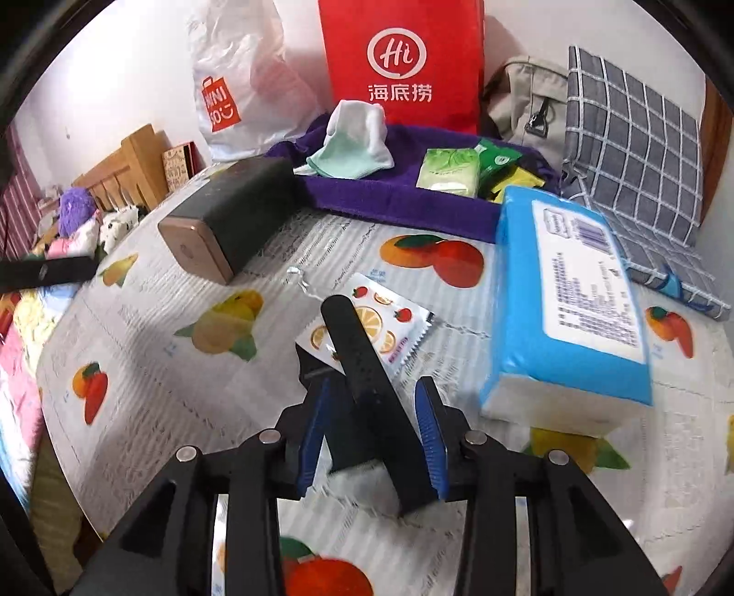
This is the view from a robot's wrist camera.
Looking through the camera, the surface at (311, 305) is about 0.197 m away.
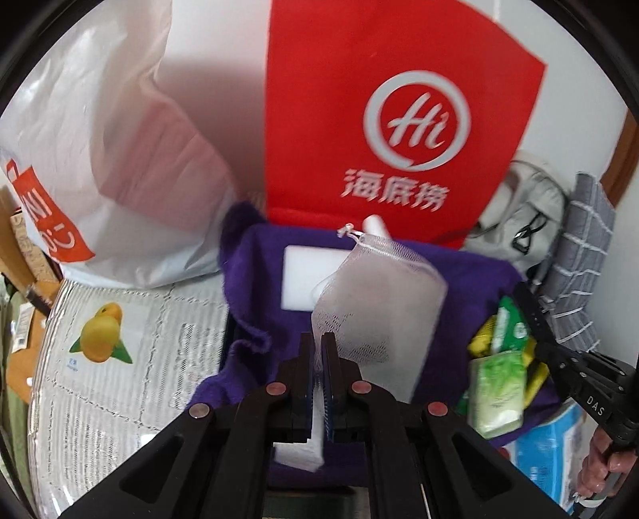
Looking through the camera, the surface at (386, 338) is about 0.134 m away.
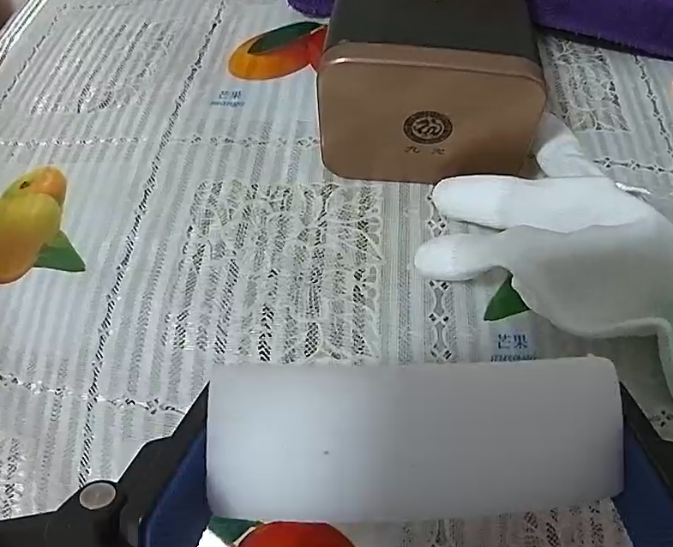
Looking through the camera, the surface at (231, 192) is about 0.215 m away.
